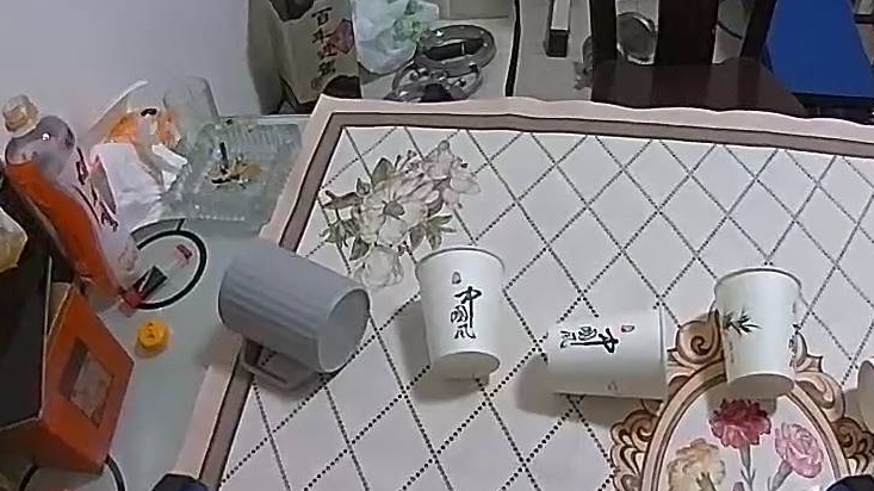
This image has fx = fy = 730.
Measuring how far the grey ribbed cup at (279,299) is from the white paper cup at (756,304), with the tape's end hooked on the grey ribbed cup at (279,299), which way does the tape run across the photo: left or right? Right.
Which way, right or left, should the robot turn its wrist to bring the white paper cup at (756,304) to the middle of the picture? Right.
